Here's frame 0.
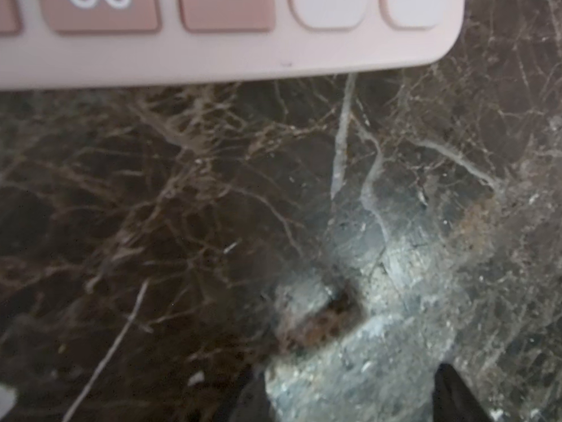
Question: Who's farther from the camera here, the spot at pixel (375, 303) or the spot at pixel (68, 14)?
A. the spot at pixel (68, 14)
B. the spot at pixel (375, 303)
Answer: B

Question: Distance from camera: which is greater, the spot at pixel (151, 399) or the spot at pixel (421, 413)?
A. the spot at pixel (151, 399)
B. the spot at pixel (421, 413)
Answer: B

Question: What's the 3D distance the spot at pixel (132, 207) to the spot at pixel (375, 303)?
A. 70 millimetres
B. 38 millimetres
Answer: A

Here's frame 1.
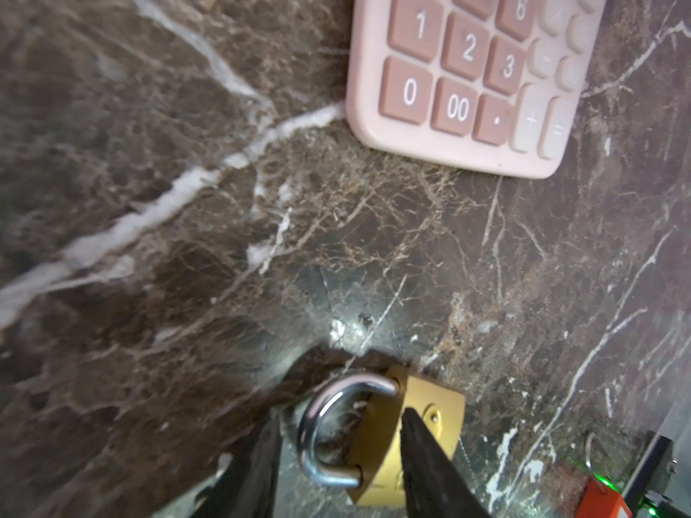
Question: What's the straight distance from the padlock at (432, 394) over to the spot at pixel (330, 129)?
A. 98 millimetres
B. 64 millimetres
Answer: A

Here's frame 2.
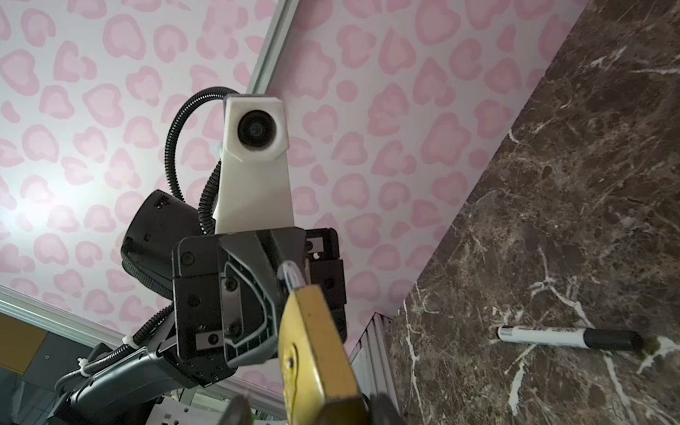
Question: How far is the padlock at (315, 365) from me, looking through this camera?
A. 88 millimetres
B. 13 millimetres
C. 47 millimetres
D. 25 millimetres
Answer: A

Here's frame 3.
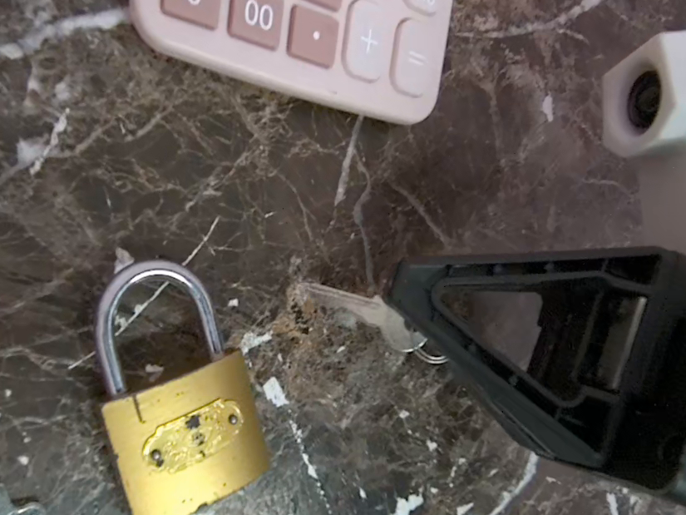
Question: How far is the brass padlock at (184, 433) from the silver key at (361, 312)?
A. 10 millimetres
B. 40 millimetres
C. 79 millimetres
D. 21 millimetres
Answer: C

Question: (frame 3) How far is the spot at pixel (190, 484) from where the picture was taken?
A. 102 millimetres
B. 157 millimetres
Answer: B

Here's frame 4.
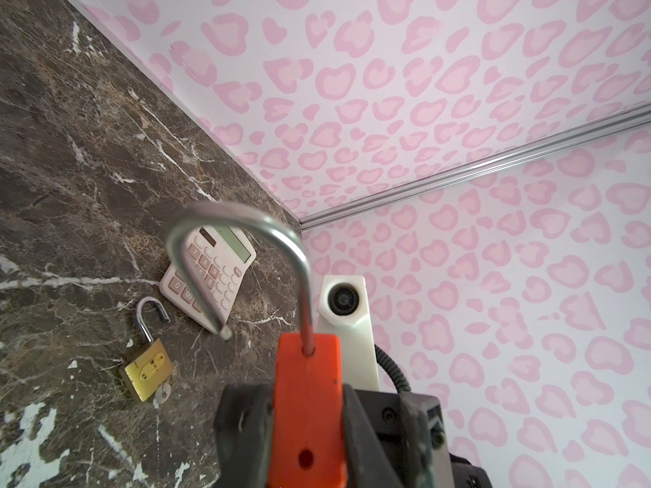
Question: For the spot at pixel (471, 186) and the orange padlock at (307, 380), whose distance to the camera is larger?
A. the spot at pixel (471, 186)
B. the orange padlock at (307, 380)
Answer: A

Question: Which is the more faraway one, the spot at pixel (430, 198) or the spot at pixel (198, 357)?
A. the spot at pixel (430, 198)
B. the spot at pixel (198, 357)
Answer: A

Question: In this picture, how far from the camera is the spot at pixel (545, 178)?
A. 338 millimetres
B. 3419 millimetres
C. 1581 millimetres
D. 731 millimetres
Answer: D

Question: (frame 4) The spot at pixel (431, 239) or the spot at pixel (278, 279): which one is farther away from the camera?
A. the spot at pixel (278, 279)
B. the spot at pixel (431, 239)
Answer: B

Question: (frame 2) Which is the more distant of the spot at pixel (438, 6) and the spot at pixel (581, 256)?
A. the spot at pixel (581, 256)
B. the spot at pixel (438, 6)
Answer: B

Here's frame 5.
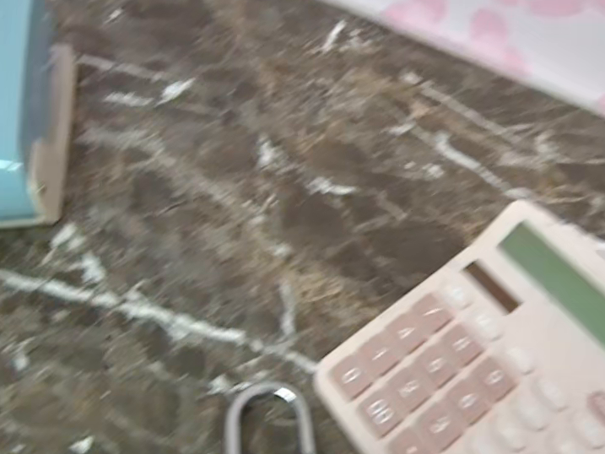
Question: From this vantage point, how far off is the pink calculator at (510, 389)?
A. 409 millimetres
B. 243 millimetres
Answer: B

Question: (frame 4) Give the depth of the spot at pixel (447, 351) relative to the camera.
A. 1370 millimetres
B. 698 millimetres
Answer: B

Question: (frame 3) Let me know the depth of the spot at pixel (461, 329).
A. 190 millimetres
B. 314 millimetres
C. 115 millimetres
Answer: A

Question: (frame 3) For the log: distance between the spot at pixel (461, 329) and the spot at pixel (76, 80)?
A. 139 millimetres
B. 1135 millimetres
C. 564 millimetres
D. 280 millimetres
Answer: A

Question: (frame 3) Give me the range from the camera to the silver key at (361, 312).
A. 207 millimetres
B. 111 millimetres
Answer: A

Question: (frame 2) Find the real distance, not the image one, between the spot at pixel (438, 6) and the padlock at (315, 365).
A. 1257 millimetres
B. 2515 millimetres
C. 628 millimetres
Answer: C

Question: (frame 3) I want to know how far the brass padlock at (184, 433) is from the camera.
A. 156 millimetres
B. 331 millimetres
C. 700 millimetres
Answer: A

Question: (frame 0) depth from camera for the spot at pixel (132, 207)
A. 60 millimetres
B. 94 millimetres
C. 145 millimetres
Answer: B

